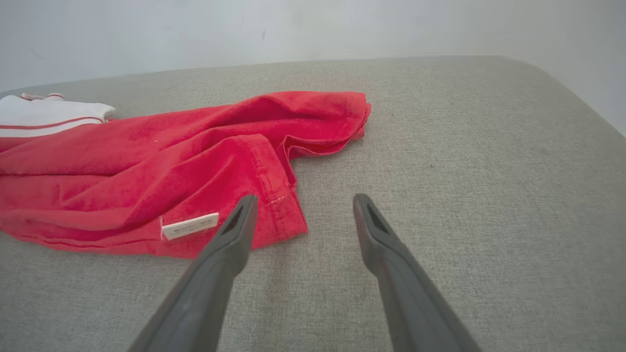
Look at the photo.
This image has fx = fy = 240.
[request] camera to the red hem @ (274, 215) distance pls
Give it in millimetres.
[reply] 149 millimetres
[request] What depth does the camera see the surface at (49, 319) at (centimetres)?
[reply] 14.2 centimetres
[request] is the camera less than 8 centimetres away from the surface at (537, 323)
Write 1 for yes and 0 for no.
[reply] 0
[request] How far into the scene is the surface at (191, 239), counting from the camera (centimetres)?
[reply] 14.2 centimetres
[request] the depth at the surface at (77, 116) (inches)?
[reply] 8.7 inches
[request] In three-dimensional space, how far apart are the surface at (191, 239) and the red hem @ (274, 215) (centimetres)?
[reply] 5.0 centimetres
